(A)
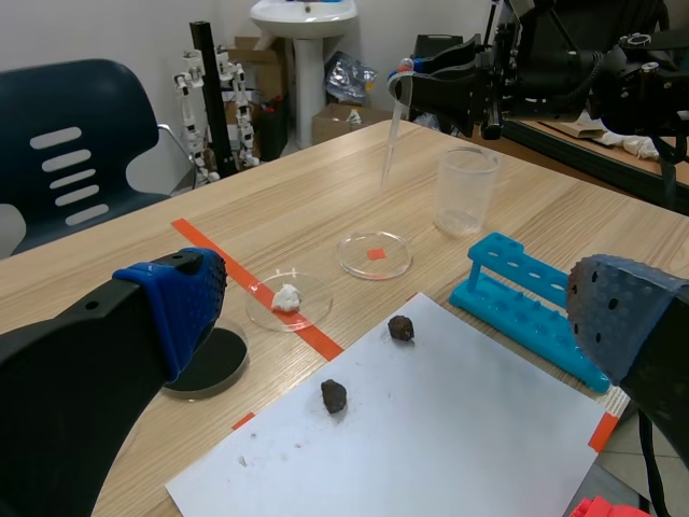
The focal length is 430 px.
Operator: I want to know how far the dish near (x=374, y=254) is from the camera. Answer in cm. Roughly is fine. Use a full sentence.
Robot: The depth of the dish near (x=374, y=254) is 52 centimetres.
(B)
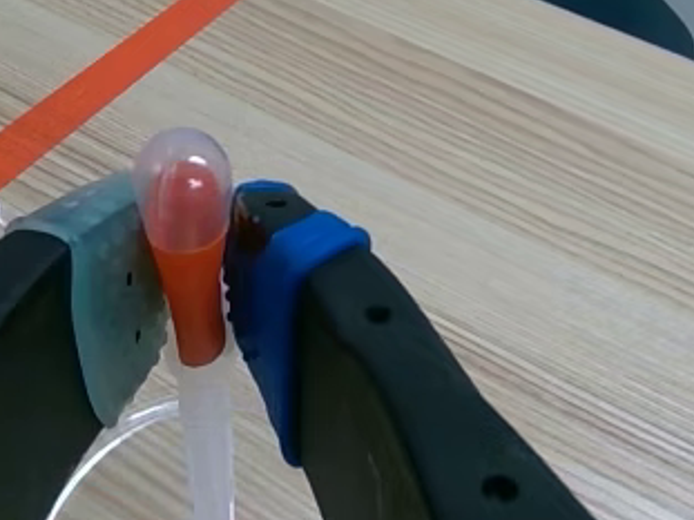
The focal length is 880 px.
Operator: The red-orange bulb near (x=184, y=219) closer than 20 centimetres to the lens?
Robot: Yes
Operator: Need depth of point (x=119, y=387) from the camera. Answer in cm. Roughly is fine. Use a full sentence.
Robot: The range from the camera to point (x=119, y=387) is 11 centimetres.
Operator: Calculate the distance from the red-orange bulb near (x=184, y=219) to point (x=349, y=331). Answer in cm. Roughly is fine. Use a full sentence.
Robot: In the real scene, the red-orange bulb near (x=184, y=219) and point (x=349, y=331) are separated by 3 centimetres, point to point.
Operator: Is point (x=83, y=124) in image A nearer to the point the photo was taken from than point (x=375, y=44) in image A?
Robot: Yes
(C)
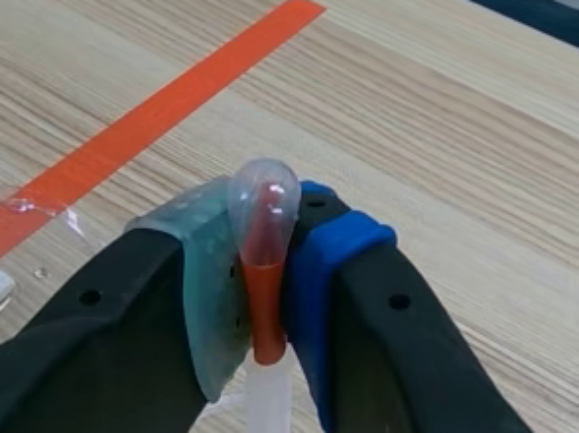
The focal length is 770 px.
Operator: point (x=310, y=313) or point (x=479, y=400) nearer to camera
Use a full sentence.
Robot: Weighing point (x=310, y=313) against point (x=479, y=400) for camera distance, the nearer is point (x=479, y=400).
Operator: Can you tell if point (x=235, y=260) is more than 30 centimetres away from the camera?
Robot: No
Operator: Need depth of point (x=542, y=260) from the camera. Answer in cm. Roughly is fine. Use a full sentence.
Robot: Along the camera's viewing axis, point (x=542, y=260) is 29 centimetres out.
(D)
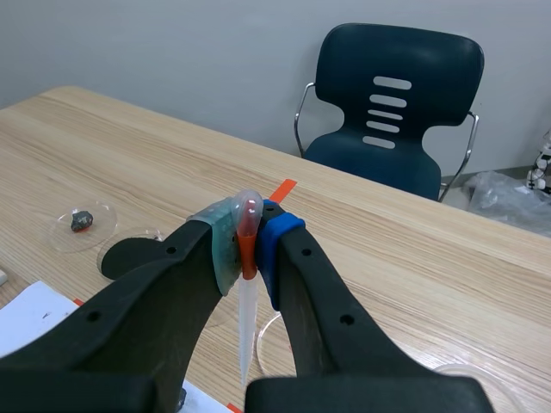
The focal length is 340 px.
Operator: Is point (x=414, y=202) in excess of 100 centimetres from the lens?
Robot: No
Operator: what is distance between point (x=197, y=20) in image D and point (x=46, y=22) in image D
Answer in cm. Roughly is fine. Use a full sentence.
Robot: The vector from point (x=197, y=20) in image D to point (x=46, y=22) in image D has a length of 40 centimetres.
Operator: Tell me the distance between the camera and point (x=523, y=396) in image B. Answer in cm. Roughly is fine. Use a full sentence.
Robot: Measured from the camera, point (x=523, y=396) in image B is 26 centimetres away.
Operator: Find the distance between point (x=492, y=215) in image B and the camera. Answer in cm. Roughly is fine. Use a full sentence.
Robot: Judging by eye, point (x=492, y=215) in image B is 31 centimetres from the camera.
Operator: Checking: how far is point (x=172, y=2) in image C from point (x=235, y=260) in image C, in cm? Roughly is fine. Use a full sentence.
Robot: The segment joining point (x=172, y=2) in image C and point (x=235, y=260) in image C has a length of 30 centimetres.
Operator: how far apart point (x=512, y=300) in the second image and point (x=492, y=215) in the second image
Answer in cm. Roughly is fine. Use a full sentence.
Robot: The actual distance between point (x=512, y=300) in the second image and point (x=492, y=215) in the second image is close to 4 centimetres.
